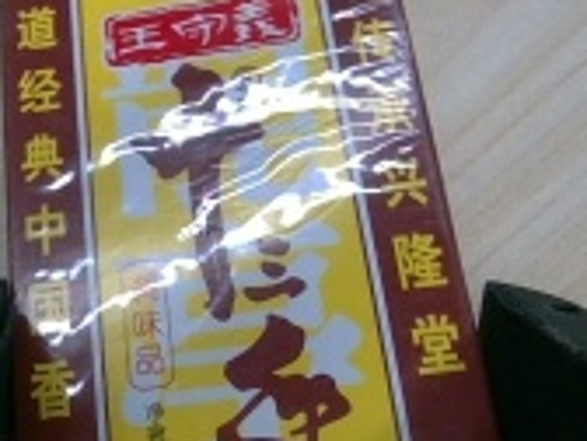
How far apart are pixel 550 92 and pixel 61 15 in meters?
0.08

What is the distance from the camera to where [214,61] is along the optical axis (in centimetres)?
9.7

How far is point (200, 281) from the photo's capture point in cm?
8.7

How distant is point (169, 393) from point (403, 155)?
0.04 m

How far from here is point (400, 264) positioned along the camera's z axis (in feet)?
0.29

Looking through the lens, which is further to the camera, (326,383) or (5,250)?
(5,250)

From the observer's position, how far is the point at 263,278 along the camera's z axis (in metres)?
0.09

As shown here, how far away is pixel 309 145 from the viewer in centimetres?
9.4

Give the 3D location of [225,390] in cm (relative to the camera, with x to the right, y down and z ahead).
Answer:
(-0.8, 1.9, 8.3)

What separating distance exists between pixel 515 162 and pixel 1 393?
0.09 meters

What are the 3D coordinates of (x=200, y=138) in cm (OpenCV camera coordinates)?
(-1.1, -1.0, 9.3)

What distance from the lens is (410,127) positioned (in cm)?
9.6

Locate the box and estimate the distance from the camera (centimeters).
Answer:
(225, 218), 9.0 centimeters

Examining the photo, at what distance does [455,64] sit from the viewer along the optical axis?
0.462 feet

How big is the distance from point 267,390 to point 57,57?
5.0 cm

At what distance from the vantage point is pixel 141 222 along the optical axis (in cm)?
8.9
